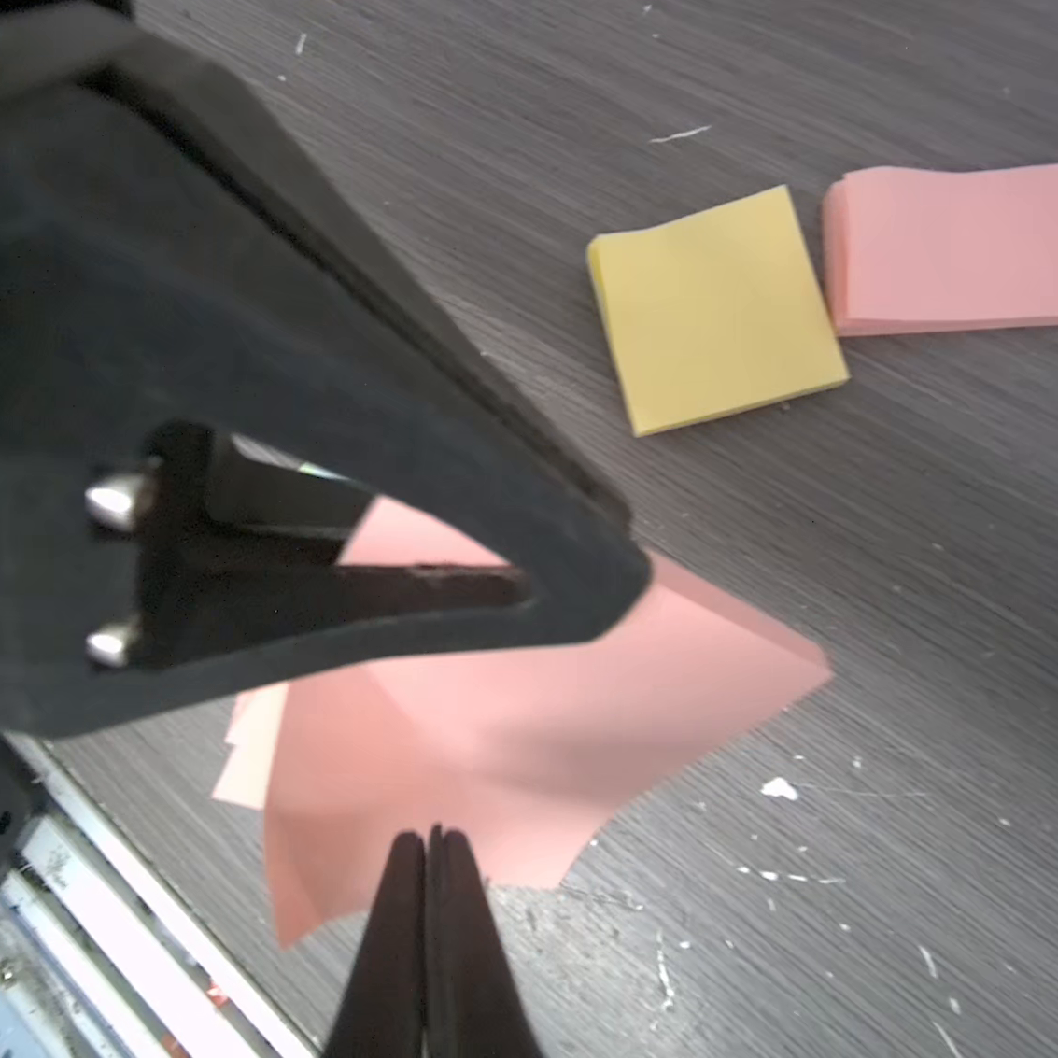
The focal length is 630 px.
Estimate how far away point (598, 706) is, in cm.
10.6
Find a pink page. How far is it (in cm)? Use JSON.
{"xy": [506, 744], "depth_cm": 11.3}
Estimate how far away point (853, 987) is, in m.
0.213
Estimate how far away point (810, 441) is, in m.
0.233
